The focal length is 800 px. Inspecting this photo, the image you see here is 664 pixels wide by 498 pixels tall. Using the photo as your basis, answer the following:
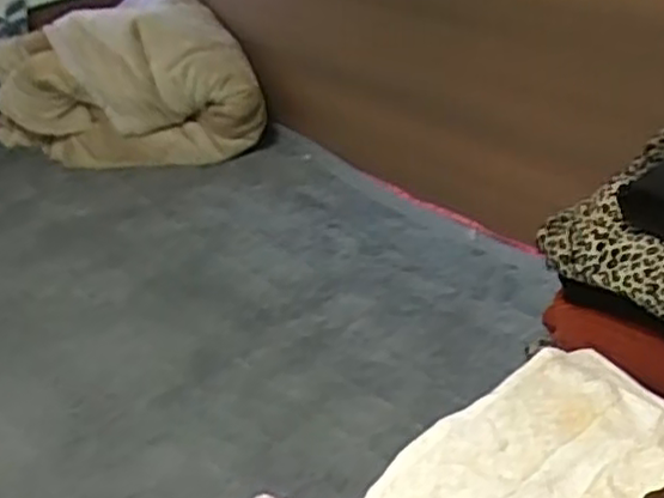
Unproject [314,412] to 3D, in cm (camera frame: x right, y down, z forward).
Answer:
(-2.1, 20.4, 100.3)

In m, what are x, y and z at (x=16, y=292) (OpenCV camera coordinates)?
(-0.496, 0.070, 1.330)

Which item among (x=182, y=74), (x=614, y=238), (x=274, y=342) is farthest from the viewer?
(x=182, y=74)

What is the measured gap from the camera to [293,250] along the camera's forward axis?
1300 mm

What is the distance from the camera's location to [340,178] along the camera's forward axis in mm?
1593

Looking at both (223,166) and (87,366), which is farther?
(223,166)

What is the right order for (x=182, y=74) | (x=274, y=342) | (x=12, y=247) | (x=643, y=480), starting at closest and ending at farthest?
(x=643, y=480)
(x=274, y=342)
(x=12, y=247)
(x=182, y=74)

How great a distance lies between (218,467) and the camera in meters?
0.93

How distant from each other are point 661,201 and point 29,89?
47.00 inches

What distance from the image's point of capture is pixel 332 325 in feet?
3.78

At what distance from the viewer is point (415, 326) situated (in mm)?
1105

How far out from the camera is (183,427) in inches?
38.32

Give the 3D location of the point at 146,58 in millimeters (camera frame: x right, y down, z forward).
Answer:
(-327, -340, 1491)

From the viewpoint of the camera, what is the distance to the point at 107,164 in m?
1.65

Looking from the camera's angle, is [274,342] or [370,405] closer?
[370,405]

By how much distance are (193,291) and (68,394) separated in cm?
22.7

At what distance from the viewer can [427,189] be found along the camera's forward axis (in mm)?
1433

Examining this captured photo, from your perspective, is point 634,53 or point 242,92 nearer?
point 634,53

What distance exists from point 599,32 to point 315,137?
76.2 cm

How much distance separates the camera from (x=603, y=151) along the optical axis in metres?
1.18

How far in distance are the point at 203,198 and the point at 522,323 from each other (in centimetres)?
68.3

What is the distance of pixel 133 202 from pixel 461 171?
58.8 centimetres

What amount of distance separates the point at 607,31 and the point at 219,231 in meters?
0.71
